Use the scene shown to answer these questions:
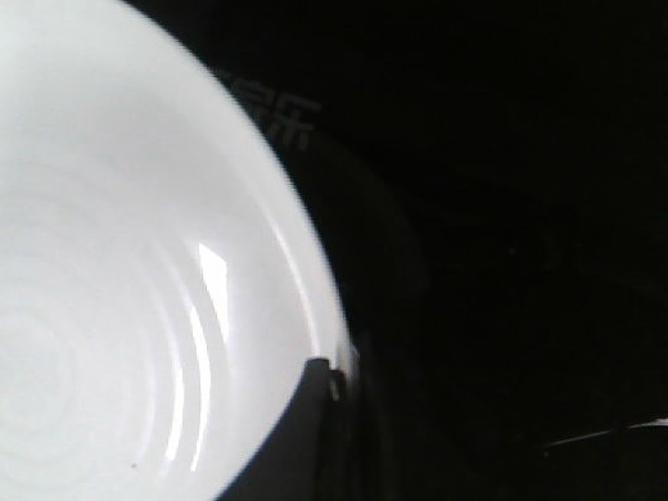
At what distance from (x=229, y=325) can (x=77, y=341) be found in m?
0.034

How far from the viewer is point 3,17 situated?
0.414 ft

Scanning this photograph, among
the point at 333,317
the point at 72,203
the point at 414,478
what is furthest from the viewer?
the point at 72,203

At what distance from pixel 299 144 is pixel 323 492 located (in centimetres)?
13.3

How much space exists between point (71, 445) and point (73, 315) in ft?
0.092

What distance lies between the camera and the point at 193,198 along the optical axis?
133 mm

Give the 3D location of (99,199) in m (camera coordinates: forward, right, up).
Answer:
(0.138, -0.051, 0.011)

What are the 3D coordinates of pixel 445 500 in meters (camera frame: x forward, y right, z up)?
(0.063, 0.011, -0.025)

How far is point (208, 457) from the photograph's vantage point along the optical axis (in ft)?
0.447

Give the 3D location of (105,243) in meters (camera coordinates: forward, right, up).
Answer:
(0.138, -0.049, 0.002)

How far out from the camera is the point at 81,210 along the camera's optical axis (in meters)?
0.139

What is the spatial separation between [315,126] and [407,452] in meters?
0.134

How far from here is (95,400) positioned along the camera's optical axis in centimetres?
13.9

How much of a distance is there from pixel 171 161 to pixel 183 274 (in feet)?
0.079

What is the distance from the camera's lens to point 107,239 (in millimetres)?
138

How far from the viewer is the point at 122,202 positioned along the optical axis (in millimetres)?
137

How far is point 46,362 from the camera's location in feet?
0.461

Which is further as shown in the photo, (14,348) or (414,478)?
(14,348)

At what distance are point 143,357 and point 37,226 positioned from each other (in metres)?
0.037

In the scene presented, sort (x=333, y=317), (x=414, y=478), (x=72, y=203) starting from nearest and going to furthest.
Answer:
1. (x=414, y=478)
2. (x=333, y=317)
3. (x=72, y=203)

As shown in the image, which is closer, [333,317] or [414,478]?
[414,478]

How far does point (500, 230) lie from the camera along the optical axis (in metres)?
0.181

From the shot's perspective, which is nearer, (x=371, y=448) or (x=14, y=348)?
(x=371, y=448)
